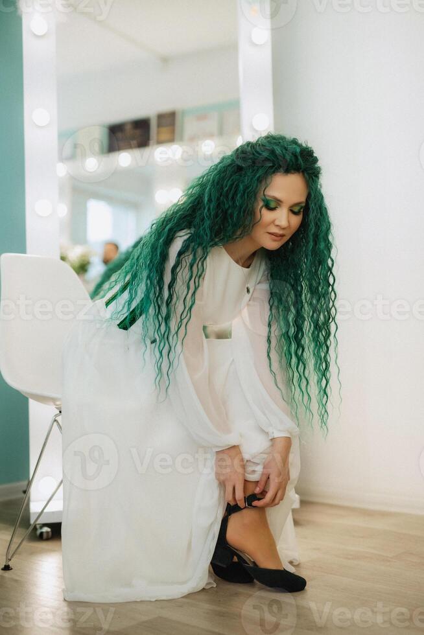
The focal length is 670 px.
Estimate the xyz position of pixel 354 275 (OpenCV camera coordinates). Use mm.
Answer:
(519, -154, 2424)

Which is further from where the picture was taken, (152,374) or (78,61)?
(78,61)

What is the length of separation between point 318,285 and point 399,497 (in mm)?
1024

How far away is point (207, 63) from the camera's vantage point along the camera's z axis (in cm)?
275

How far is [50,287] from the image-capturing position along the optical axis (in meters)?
2.15

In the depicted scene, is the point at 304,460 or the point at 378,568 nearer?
the point at 378,568

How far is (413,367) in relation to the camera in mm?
2295

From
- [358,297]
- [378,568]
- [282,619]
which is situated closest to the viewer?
[282,619]

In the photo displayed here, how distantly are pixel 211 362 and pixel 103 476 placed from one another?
37 centimetres

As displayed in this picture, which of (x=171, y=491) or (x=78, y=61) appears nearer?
(x=171, y=491)

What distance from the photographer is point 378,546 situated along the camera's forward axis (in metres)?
1.89

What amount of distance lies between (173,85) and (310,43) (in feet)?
2.03

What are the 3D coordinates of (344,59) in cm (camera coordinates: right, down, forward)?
(49, -96, 248)

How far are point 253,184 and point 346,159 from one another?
1084mm

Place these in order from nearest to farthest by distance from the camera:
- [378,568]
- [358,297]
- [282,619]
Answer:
1. [282,619]
2. [378,568]
3. [358,297]

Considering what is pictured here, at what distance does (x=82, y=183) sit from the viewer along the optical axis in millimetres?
2928

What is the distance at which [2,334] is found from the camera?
6.29 ft

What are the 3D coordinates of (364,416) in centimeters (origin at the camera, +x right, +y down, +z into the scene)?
(55, 36, 241)

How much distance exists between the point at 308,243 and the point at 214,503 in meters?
0.66

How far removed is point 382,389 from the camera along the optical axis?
7.78 feet

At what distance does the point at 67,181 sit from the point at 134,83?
52cm

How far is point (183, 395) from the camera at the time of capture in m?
1.50

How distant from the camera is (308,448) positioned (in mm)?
2539
